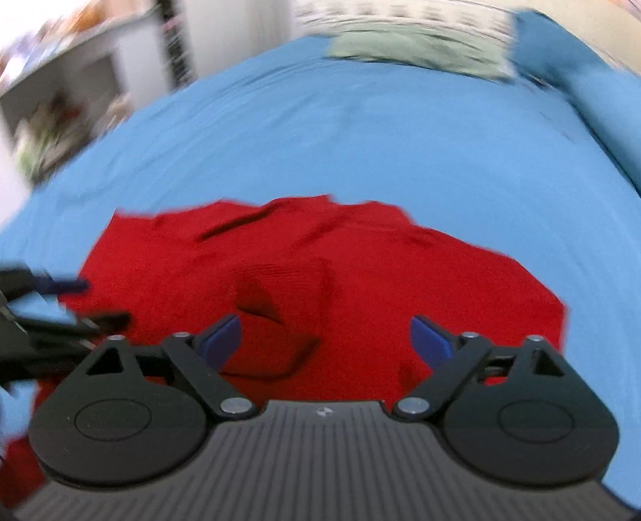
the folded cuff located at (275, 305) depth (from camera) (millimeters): 251
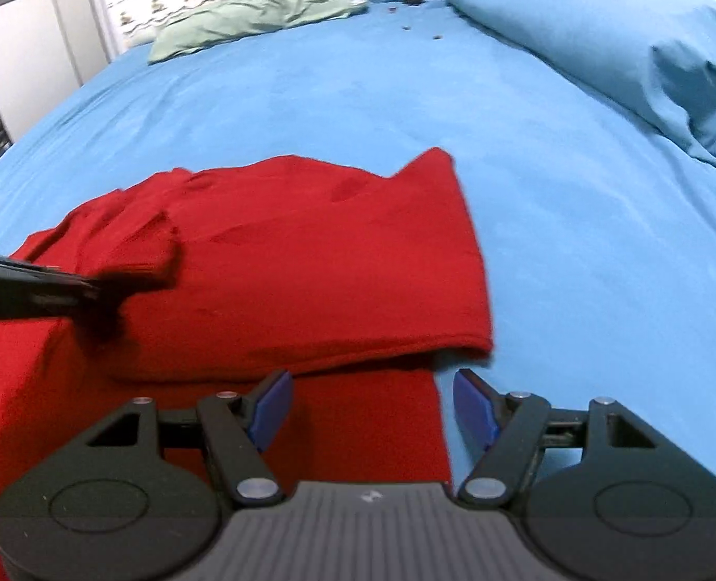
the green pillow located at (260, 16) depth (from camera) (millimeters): 838
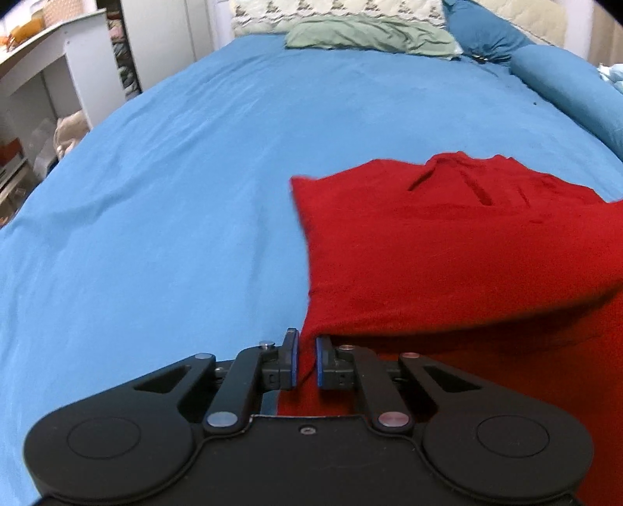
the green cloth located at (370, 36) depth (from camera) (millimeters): 743
